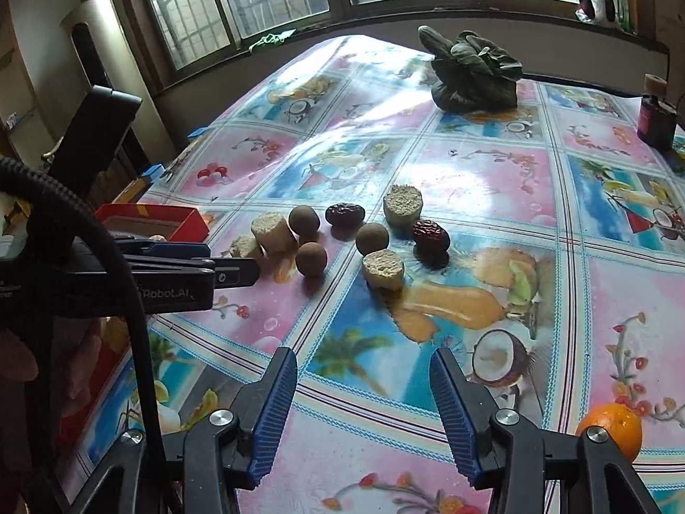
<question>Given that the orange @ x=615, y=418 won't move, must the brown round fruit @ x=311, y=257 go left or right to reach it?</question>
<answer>right</answer>
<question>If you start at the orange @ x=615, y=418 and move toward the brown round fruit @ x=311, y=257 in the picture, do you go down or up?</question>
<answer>up</answer>
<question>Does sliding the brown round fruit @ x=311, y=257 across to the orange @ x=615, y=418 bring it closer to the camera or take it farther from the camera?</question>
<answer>closer</answer>
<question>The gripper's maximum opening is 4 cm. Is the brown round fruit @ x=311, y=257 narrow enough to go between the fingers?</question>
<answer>Yep</answer>
